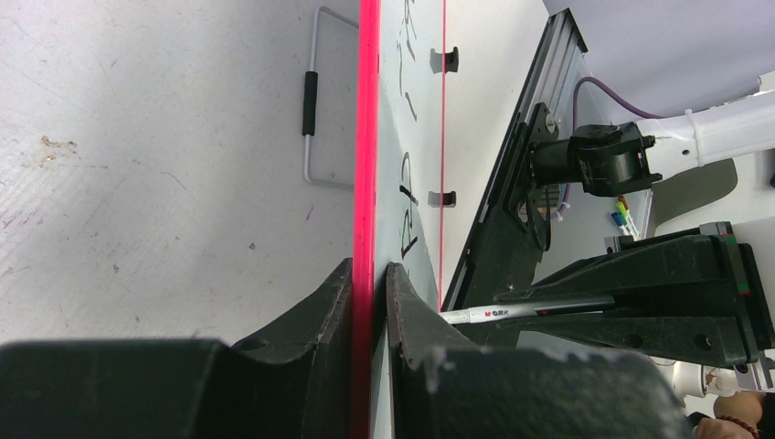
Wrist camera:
[request] To center the gripper on the black grip at 311,77, go left or right?
[reply] The black grip at 311,77? left.
[request] fingertips to the black grip at 311,77, forward component along the tool axis only?
[reply] Still 8.7 inches.
